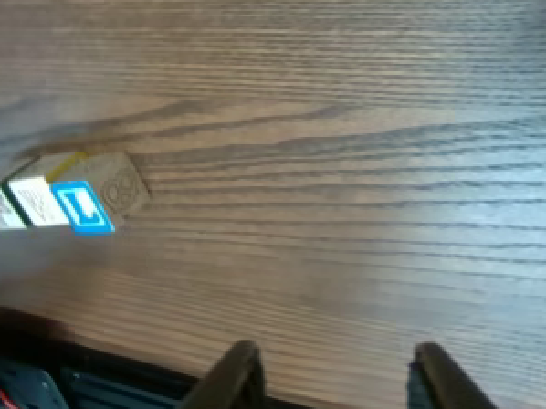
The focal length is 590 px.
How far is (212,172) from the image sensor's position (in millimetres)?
294

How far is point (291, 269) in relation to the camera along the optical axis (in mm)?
308

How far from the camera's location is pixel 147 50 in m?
0.268

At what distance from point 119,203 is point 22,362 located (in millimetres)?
224

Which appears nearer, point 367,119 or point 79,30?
point 367,119

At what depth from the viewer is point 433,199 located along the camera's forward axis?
0.242m

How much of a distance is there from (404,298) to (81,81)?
191 millimetres

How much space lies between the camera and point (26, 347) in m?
0.482

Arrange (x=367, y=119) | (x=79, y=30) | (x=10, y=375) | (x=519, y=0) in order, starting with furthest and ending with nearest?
(x=10, y=375), (x=79, y=30), (x=367, y=119), (x=519, y=0)

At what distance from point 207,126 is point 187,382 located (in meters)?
0.206

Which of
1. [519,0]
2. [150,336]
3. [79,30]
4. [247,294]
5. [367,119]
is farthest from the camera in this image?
[150,336]

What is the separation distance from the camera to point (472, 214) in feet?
0.779

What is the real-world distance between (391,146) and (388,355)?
0.414 ft

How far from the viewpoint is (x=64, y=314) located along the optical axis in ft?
1.478

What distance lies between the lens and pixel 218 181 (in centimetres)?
29.5

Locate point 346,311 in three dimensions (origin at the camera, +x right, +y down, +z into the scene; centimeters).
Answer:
(3.8, 5.4, 30.7)

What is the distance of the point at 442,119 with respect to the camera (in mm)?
219

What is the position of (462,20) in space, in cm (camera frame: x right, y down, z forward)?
(6.5, -6.3, 19.4)

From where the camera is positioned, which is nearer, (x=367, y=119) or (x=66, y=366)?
(x=367, y=119)

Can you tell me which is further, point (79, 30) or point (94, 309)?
point (94, 309)

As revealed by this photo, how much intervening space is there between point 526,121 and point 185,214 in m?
0.184

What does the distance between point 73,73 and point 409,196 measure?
0.575 feet

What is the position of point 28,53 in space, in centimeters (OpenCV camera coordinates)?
(-12.3, -7.7, 30.7)
